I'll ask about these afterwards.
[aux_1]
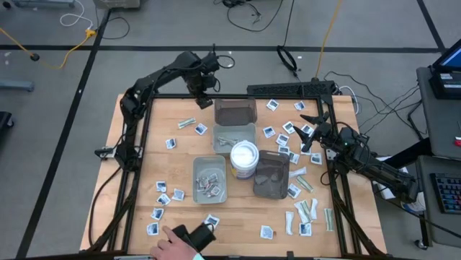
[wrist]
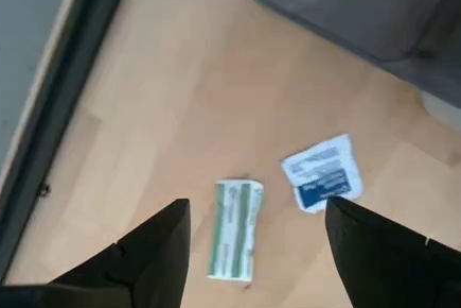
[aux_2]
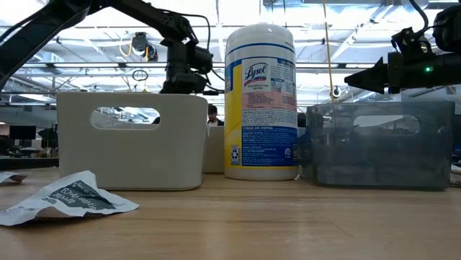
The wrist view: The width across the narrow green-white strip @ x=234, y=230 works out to 3.1 cm.
